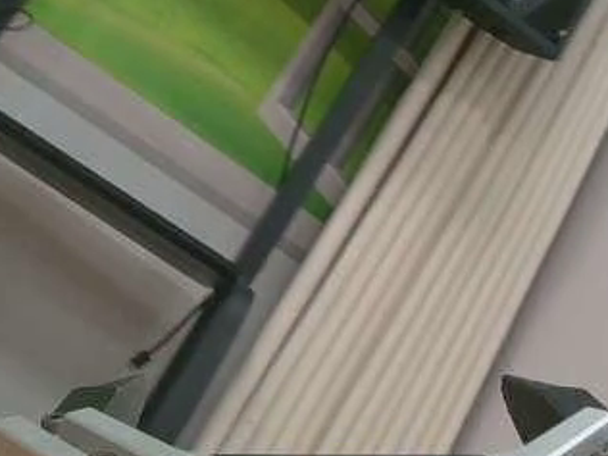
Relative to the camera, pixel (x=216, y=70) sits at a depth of 130cm.
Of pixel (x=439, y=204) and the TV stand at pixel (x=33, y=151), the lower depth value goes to the TV stand at pixel (x=33, y=151).
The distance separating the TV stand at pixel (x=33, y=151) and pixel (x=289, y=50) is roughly 56cm.
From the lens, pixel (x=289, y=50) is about 134cm away.
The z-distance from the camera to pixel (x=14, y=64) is 120cm.
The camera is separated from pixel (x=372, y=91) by 124cm.
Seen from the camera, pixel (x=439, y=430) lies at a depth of 122cm.
